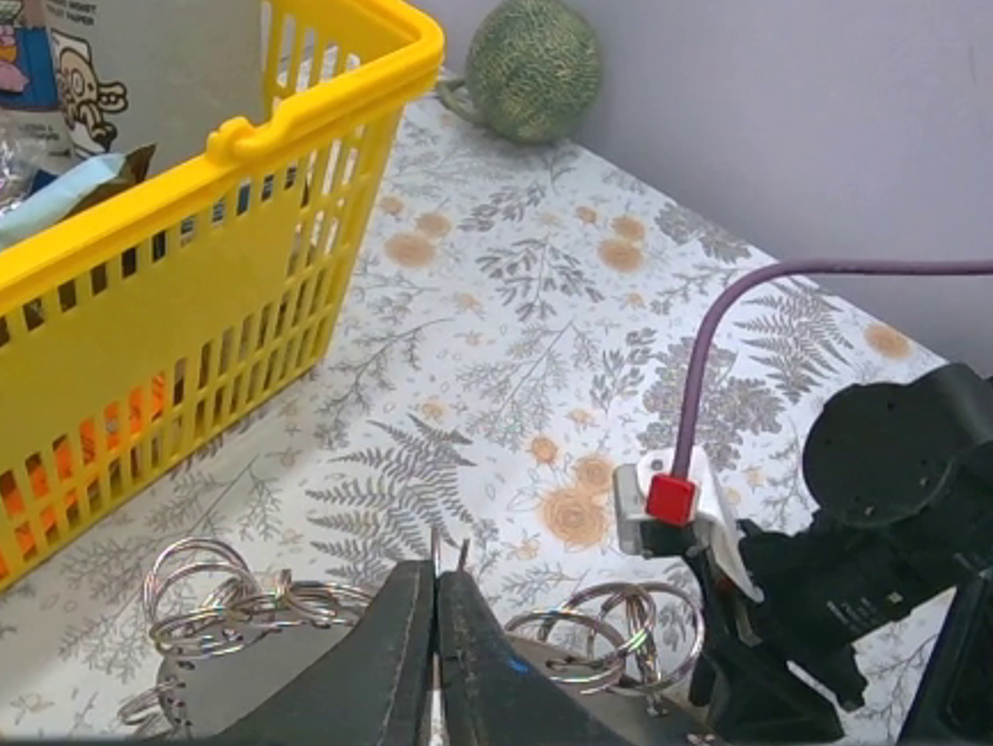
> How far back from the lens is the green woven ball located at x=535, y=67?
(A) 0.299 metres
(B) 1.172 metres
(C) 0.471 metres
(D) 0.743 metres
D
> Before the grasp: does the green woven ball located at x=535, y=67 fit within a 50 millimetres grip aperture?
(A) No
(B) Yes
A
